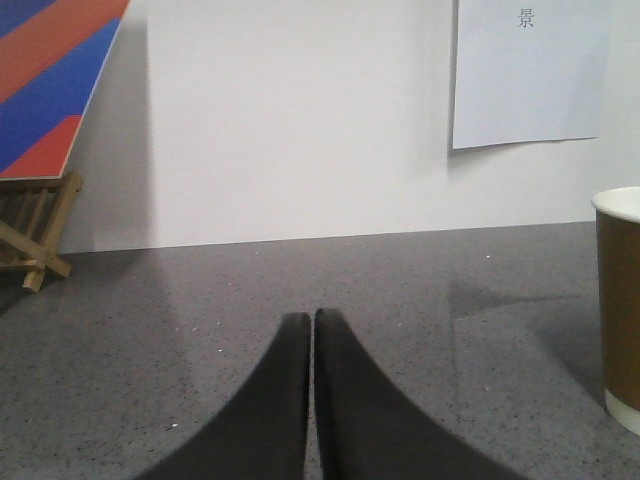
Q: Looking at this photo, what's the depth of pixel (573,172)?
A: about 68.8 centimeters
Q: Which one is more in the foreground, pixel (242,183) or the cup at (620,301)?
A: the cup at (620,301)
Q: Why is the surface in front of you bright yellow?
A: It isn't yellow; the surface is dark grey with small speckles.
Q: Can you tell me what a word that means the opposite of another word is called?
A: An antonym
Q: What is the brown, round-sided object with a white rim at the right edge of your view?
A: A cup
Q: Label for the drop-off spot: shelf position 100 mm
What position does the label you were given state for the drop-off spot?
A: 100 mm
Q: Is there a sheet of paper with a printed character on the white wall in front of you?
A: Yes, a pale sheet with a character near its top is on the wall.
